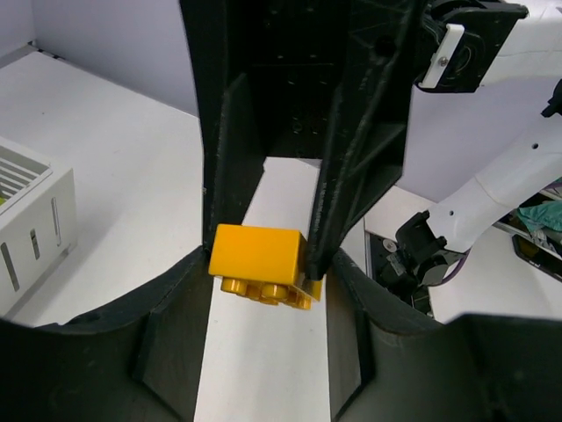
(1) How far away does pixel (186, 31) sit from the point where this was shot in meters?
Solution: 0.130 meters.
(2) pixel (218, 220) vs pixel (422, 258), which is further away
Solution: Pixel (422, 258).
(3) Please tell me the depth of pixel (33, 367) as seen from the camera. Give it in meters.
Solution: 0.045 meters.
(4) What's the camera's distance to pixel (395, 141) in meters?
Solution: 0.149 meters.
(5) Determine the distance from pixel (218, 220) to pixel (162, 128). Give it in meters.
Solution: 0.558 meters.
